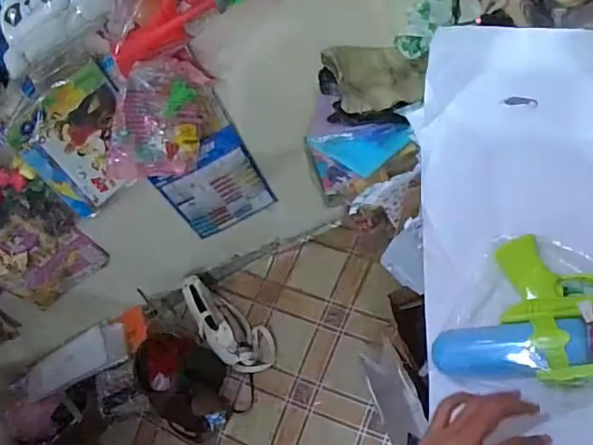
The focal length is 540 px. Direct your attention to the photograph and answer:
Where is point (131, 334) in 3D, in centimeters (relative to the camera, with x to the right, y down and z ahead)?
(-58.2, 33.6, 173.7)

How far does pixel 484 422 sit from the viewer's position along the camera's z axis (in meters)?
0.363

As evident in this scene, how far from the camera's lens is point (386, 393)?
129.4 centimetres

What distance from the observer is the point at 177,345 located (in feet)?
5.197

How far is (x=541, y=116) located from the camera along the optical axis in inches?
21.12

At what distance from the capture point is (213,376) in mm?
1589

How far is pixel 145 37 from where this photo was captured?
0.893 meters

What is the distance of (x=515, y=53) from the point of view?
0.559 metres

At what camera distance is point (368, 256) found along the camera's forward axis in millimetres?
1659

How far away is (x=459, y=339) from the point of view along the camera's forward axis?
46.0 cm
